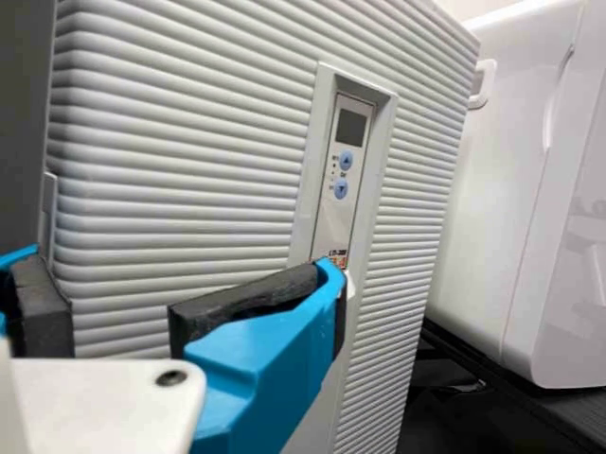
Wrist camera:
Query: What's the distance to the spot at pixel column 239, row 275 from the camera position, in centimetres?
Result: 23.3
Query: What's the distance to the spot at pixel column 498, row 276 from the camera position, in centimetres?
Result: 37.4
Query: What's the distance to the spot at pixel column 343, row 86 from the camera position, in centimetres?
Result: 25.8
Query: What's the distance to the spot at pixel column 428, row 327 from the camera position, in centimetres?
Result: 46.4
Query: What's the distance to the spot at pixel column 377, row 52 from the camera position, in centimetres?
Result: 27.1
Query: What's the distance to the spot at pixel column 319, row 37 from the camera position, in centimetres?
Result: 23.7
